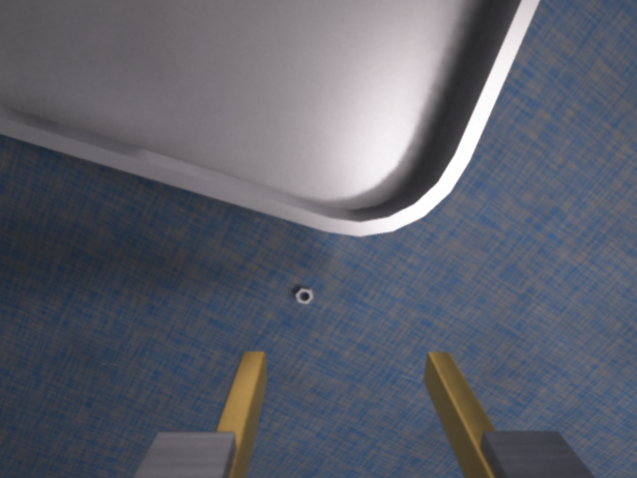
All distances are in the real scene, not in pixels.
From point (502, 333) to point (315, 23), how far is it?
219 millimetres

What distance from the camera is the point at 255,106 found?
0.515 feet

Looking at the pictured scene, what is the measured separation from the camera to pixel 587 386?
0.723ft

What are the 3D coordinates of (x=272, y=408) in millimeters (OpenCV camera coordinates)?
(-33, 121, 220)

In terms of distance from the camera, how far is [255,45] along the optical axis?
0.488ft

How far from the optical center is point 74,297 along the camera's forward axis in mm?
191

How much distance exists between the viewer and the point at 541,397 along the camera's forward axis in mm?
223

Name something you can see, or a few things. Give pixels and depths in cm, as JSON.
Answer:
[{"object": "nut", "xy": [305, 299], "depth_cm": 19.1}]

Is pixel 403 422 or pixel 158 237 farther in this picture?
pixel 403 422

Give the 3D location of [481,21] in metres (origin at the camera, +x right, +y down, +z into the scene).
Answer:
(0.080, -0.107, 0.147)

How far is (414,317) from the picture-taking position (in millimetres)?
200

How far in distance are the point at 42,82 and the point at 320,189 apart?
0.148m

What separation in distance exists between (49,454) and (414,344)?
0.279m

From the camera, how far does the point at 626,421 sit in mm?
231

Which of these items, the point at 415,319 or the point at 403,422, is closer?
the point at 415,319

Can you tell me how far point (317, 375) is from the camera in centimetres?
21.3

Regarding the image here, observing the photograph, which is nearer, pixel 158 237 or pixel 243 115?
pixel 243 115

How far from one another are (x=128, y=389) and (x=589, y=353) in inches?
12.68
